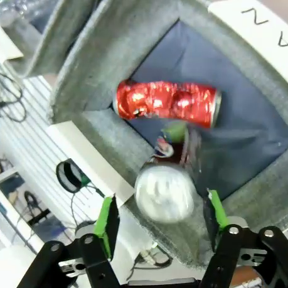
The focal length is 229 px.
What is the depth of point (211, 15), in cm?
21.4
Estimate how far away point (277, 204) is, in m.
0.231
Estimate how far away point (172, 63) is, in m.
0.279
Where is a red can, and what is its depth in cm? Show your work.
Location: (167, 102)
Endpoints: (166, 117), (169, 82)
Size in pixels = √((169 - 166)² + (117 - 82)²) = 35 px
Real size ≈ 4.1 cm
Depth = focal length · real size / size in pixels = 229 · 4.1 / 35 = 26.8 cm
